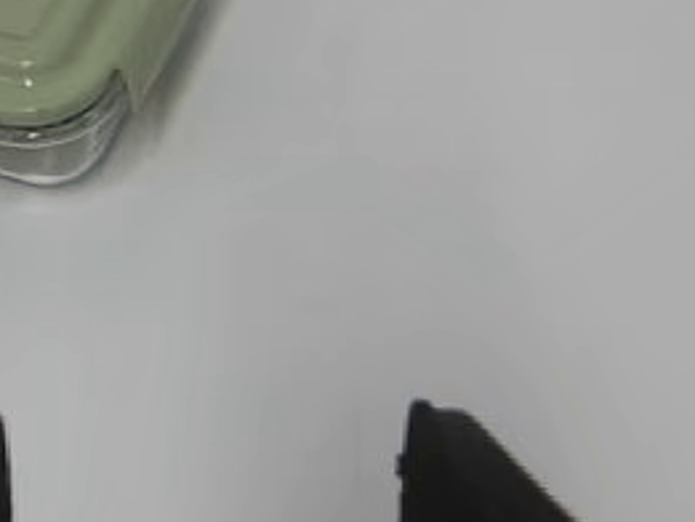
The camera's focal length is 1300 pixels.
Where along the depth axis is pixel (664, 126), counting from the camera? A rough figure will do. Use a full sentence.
Measured from the camera, pixel (664, 126) is 44cm away.

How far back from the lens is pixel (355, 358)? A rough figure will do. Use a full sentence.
The depth of pixel (355, 358) is 38cm.

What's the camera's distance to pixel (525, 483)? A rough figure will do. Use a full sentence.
From the lens, pixel (525, 483) is about 11cm away.

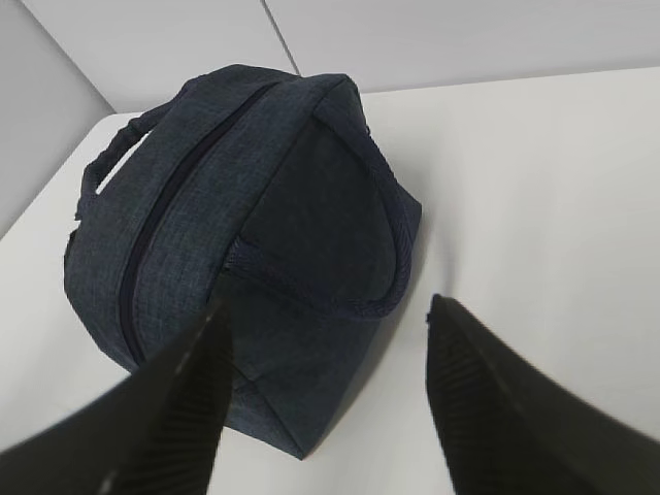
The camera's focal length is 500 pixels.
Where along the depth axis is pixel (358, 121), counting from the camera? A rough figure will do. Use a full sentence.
Measured from the camera, pixel (358, 121) is 33cm away.

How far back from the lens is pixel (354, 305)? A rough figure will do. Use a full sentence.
The depth of pixel (354, 305) is 29cm.

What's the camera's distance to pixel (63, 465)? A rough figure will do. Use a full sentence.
From the lens, pixel (63, 465) is about 6cm away.

